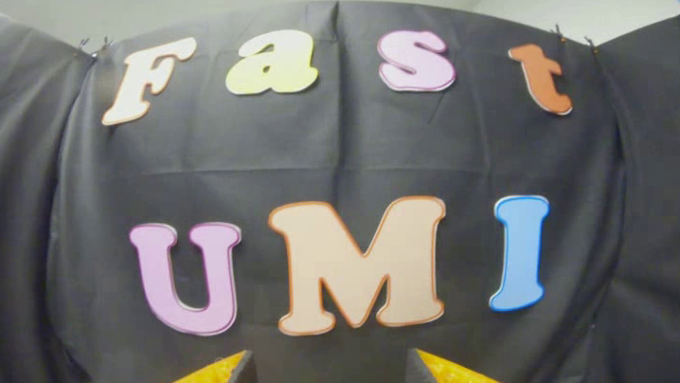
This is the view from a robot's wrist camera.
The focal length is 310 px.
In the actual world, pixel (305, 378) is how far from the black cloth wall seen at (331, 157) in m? about 0.578 m
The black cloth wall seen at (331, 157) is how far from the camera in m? about 0.670 m
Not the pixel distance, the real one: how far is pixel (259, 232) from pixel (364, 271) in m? about 0.240 m
